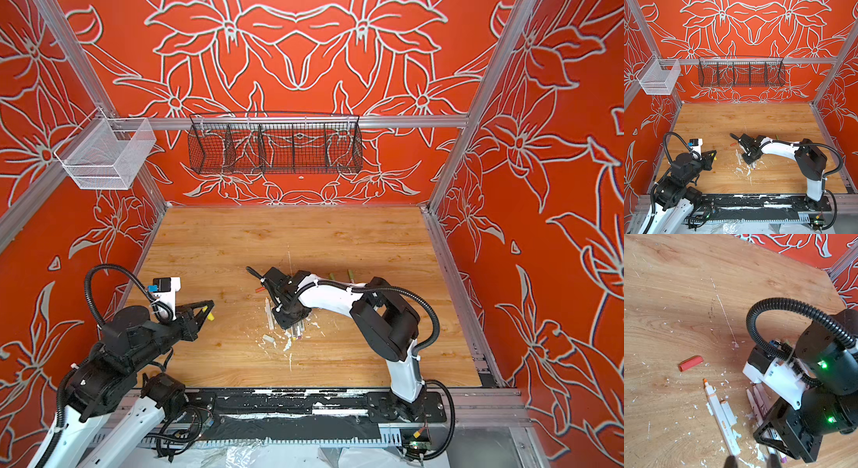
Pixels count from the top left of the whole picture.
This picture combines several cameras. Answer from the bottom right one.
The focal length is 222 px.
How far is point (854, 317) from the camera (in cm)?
21.3
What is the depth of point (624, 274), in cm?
39.6
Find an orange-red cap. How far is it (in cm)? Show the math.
Position in the image: (690, 363)
Endpoints: (678, 368), (702, 357)
Size in the image = √((702 - 678)² + (368 - 357)²) = 26 px
Physical size ≈ 4.2 cm
Depth = focal length × physical size / size in the image = 222 × 4.2 / 26 = 35.9 cm
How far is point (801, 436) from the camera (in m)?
0.28
